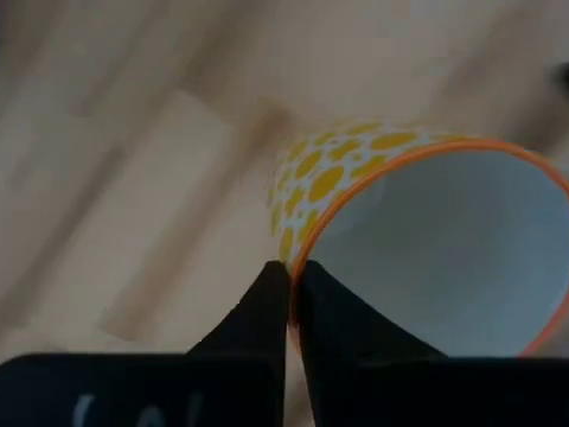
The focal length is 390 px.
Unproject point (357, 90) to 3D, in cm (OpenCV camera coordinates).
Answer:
(4.4, -7.5, 23.8)

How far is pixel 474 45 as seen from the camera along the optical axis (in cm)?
24.0

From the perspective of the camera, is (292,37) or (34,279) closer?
(292,37)

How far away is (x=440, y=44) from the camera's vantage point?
23.6 centimetres

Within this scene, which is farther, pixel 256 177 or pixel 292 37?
pixel 256 177

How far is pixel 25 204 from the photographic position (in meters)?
0.228

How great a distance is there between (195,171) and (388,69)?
0.133 m

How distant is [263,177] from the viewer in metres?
0.248

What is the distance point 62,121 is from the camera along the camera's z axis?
0.214 meters

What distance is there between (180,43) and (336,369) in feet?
0.654

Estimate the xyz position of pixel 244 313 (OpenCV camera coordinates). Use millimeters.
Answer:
(-8, 19, 74)

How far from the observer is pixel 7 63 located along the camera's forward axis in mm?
199

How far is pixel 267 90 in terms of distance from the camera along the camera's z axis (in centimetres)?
22.9

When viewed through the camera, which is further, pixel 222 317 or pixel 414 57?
pixel 222 317

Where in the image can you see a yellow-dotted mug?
(436, 242)

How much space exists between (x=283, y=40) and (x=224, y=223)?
0.118 meters

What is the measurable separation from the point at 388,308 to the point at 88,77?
0.197 m

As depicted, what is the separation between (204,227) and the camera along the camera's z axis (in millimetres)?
254
